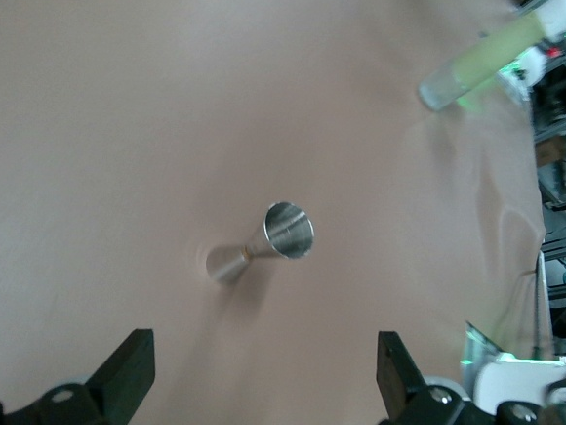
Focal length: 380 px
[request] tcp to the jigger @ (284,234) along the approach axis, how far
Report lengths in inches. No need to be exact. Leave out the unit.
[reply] 6
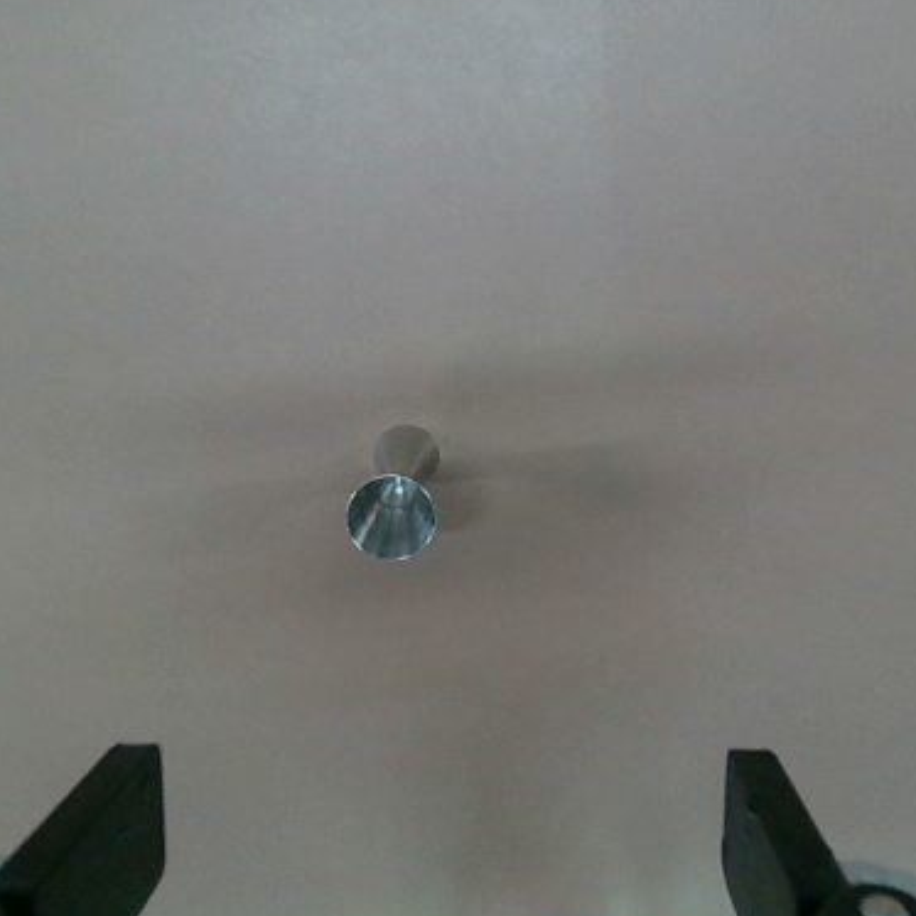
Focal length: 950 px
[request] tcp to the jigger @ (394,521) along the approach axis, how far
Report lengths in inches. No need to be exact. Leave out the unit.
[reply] 13
